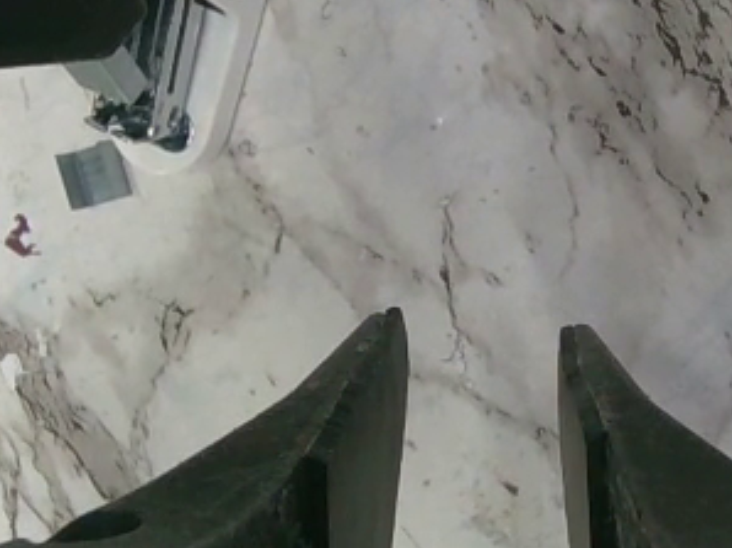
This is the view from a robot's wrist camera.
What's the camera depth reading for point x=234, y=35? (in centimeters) It's roughly 20 cm from the lens.
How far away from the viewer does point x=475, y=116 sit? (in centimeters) Looks like 19 cm.
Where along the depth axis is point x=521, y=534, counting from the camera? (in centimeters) Roughly 20 cm from the viewpoint.
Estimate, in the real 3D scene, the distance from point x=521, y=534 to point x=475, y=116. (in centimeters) Roughly 9 cm.
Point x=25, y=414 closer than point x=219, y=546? No
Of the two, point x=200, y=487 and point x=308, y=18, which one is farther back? Point x=308, y=18 lies farther out.
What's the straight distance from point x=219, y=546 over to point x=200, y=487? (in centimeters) The distance is about 2 cm.
